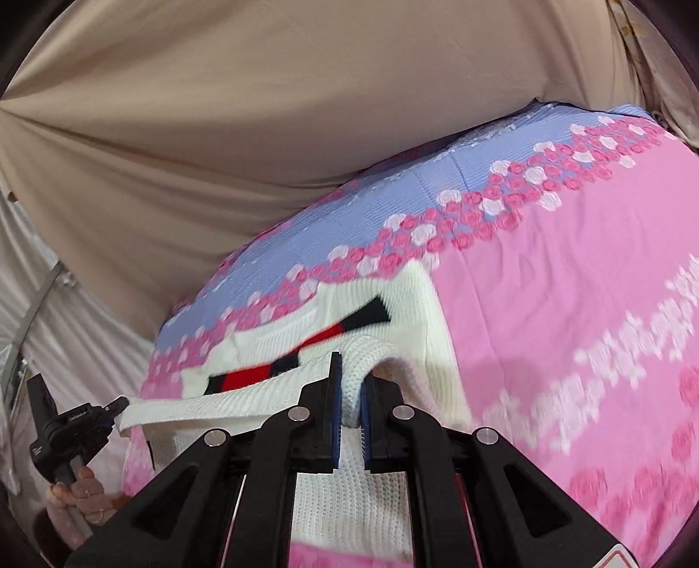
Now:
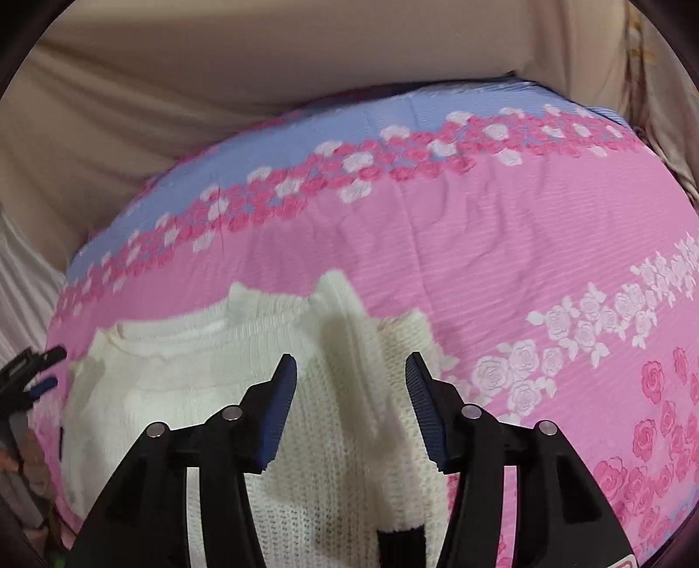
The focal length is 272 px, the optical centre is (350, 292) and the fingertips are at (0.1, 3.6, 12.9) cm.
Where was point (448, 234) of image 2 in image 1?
[507, 294]
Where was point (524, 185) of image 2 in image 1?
[565, 228]
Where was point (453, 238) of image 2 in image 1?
[511, 297]
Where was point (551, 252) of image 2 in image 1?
[592, 292]
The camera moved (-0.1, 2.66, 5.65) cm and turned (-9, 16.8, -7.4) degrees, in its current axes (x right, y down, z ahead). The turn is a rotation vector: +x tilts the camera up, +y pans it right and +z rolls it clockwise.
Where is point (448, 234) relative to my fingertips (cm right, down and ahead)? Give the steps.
In image 1: (507, 294)
Lens distortion: too large to triangulate
Depth ≈ 21.4 cm
Right of the camera ≈ 8.2 cm
Down from the camera ≈ -4.8 cm
Offset = (right, down, depth) − fingertips = (8.2, -4.8, 21.4) − (0.1, 3.6, 12.9) = (8.1, -8.4, 8.5) cm
Between the fingers? no
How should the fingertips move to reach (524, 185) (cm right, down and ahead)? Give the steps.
In image 1: (565, 228)
Lens distortion: too large to triangulate
Depth ≈ 22.4 cm
Right of the camera ≈ 18.1 cm
Down from the camera ≈ -11.1 cm
Offset = (right, down, depth) − fingertips = (18.1, -11.1, 22.4) − (0.1, 3.6, 12.9) = (18.0, -14.7, 9.5) cm
Between the fingers? no
